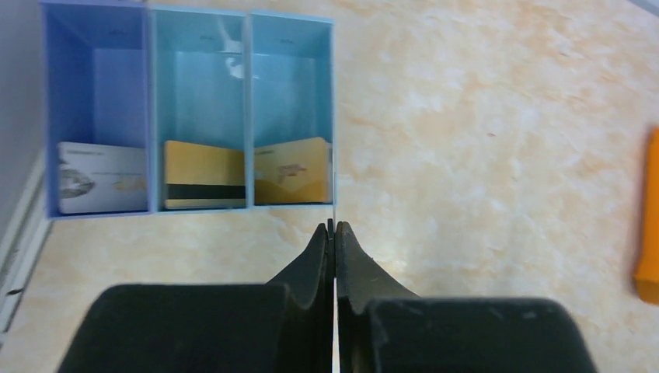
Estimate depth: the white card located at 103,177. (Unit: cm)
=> 27.8
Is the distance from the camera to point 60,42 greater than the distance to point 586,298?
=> No
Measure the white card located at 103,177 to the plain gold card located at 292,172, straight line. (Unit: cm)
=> 15.7
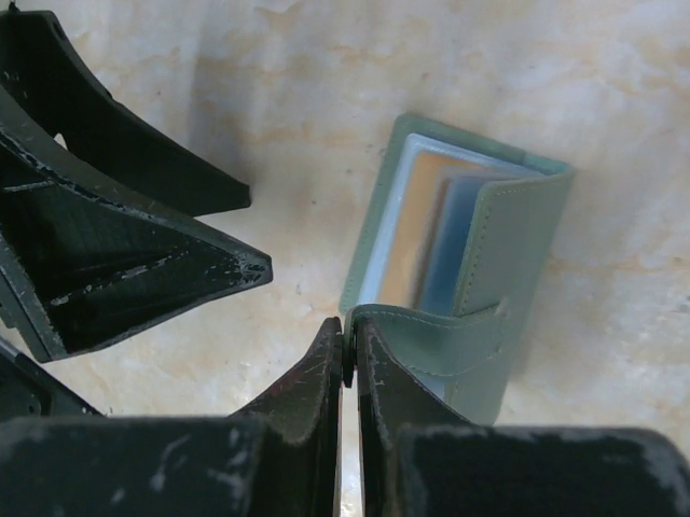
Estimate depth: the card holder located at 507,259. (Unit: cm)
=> 16.8
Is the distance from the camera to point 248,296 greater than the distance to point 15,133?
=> Yes
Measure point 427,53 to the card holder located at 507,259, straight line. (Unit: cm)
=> 10.1
